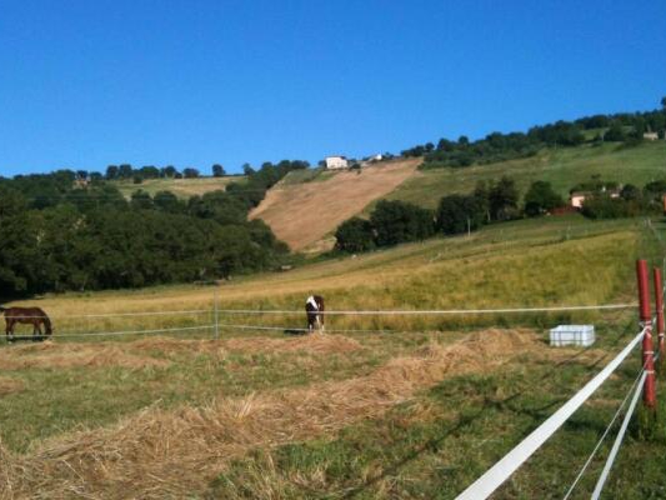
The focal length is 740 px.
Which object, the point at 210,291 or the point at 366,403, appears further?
the point at 210,291

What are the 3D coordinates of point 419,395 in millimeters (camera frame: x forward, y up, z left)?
(8799, -1730, -1025)

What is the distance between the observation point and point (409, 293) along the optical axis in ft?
84.3

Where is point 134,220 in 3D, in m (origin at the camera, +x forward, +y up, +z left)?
(78.06, 3.08, 20.82)

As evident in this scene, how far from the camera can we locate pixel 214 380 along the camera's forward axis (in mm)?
11614

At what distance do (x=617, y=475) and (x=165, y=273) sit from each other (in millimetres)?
73961

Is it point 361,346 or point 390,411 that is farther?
point 361,346

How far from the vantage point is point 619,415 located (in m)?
7.10

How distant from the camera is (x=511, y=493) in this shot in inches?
203

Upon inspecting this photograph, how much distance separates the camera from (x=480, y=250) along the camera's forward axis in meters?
48.6

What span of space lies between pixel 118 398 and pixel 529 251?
31.0 m

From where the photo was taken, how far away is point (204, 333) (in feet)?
69.5

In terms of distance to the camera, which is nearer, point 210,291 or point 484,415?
point 484,415

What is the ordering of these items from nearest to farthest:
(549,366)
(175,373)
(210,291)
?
(549,366), (175,373), (210,291)

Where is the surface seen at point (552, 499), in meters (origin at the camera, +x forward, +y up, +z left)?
(4.98, -1.68, -1.48)

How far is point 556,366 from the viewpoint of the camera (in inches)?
411

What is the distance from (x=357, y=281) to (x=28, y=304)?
26982mm

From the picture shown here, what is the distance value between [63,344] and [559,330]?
12521 mm

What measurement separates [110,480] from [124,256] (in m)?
70.2

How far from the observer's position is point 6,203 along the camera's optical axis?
61.1m

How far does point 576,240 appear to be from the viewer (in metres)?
42.9

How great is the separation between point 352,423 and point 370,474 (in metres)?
1.78

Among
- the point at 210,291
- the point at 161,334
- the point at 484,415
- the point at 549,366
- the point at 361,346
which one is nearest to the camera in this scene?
the point at 484,415
